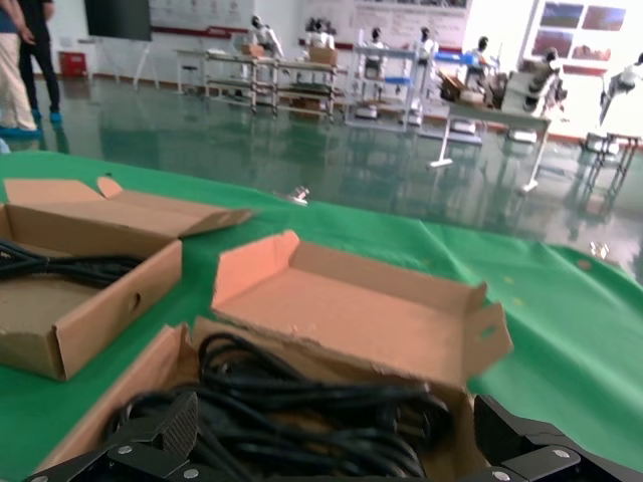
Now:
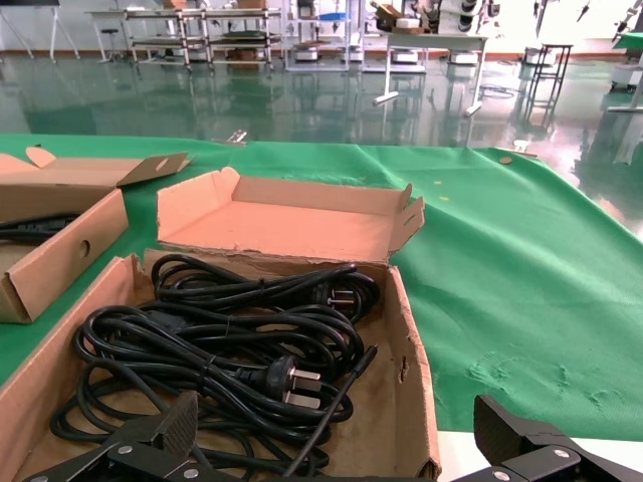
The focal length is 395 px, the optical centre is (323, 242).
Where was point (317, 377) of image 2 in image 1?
out of view
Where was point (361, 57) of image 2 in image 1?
[419, 121]
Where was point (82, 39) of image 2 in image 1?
[164, 72]
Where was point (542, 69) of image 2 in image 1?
[604, 157]
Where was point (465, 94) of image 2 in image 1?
[520, 171]
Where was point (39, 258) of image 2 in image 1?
[89, 312]
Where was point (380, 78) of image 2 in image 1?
[435, 144]
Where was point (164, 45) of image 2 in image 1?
[235, 86]
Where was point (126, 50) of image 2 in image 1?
[200, 86]
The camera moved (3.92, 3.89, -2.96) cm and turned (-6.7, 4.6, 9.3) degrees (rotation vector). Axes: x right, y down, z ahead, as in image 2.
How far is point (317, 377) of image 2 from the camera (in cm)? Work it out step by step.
Same point in image 1: out of view, so can't triangulate
Depth: about 26.6 cm
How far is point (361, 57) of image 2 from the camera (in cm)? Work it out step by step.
Same point in image 1: (419, 121)
Lens distortion: small
With the camera's turn undone = (419, 121) rotated by (6.7, -4.6, -9.3) degrees = (365, 59)
Shift in x = 365 - 361 = 4 px, too small to triangulate
Depth: about 452.3 cm
